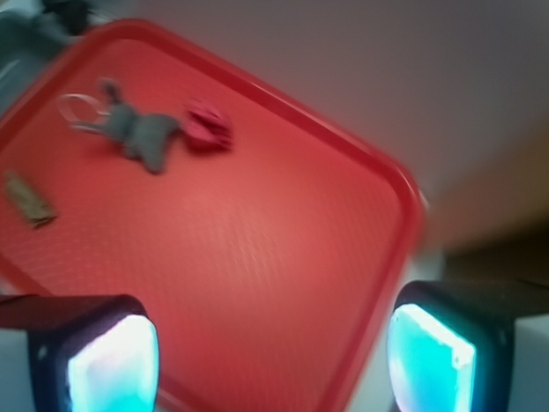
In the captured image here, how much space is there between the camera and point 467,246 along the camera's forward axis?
0.996 ft

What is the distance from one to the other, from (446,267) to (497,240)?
6.5cm

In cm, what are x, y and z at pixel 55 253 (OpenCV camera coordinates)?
(-20.3, 4.5, 26.5)

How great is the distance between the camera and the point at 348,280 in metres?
0.307

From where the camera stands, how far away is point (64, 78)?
1.038 ft

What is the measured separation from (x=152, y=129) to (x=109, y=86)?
5.4 centimetres

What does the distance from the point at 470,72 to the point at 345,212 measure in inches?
6.63

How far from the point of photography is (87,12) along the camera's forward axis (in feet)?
1.105

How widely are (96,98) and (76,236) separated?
0.153m

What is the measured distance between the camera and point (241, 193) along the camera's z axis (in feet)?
1.033

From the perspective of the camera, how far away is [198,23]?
325 mm

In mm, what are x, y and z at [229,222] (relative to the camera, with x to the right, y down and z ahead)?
(-45, 16, 303)

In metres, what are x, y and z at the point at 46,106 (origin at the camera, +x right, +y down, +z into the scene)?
(-0.248, -0.109, 0.307)

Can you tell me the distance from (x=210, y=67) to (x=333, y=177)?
189 millimetres

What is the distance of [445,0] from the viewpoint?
0.221 meters

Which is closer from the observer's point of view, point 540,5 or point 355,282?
point 540,5

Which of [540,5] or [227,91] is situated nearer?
[540,5]

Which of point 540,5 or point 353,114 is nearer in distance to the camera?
point 540,5

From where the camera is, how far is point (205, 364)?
0.261m

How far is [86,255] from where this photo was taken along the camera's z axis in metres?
0.270

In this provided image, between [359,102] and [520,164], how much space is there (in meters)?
0.158
